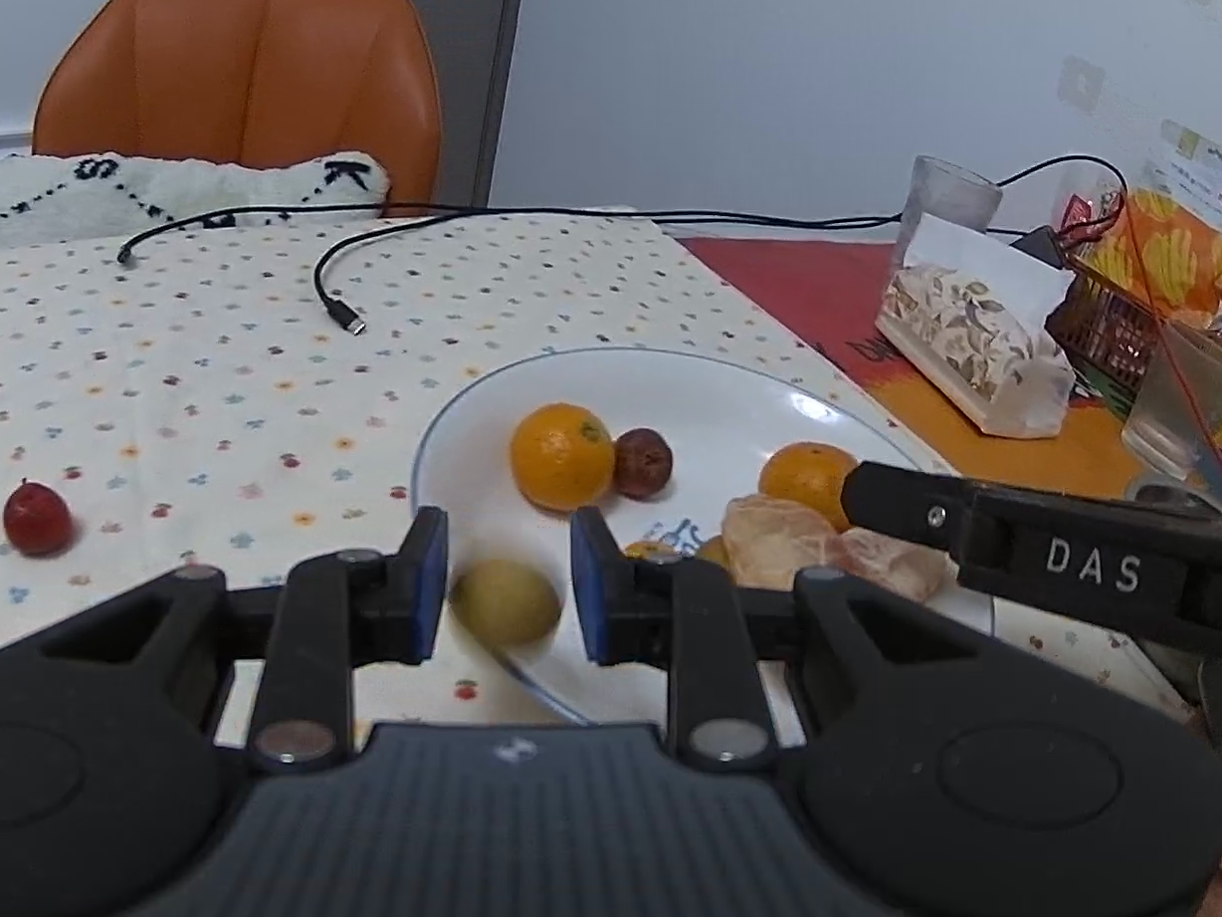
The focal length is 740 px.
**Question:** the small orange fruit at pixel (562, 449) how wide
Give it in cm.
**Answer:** about 3.7 centimetres

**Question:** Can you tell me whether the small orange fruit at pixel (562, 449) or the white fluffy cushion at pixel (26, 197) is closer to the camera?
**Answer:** the small orange fruit

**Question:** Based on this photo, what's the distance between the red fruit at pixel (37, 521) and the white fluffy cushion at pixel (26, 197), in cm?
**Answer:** about 59.5 centimetres

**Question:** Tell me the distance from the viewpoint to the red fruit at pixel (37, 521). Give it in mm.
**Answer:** about 204 millimetres

